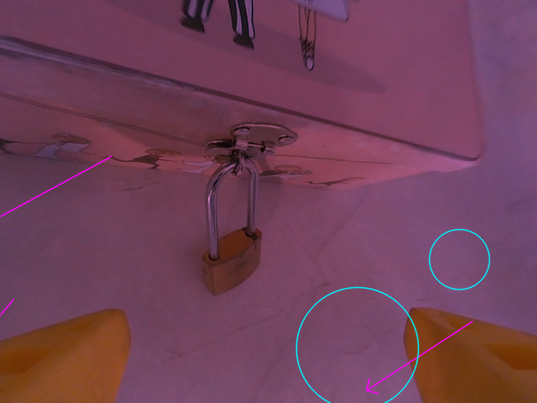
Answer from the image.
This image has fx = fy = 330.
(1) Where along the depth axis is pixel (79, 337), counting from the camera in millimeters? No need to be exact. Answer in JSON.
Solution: {"estimate_mm": 73}
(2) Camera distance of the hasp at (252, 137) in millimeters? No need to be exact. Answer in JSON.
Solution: {"estimate_mm": 103}
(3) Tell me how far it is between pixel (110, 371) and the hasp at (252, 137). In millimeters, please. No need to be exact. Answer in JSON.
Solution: {"estimate_mm": 75}
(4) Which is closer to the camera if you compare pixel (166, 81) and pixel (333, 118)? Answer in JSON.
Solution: {"estimate": "pixel (166, 81)"}
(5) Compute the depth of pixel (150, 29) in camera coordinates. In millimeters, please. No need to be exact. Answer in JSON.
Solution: {"estimate_mm": 78}
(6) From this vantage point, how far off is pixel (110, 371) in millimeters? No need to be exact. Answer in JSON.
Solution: {"estimate_mm": 83}
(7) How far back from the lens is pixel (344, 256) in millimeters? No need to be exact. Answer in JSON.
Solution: {"estimate_mm": 217}
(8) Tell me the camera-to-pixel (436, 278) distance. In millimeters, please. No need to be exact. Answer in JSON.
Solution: {"estimate_mm": 269}
